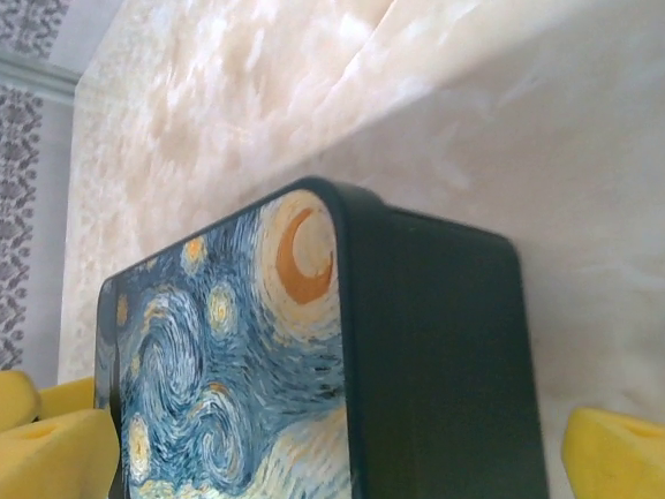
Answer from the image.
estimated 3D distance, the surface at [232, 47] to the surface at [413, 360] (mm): 273
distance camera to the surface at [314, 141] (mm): 223
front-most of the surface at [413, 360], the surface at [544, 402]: surface at [413, 360]
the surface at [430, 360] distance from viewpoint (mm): 98
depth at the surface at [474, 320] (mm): 113
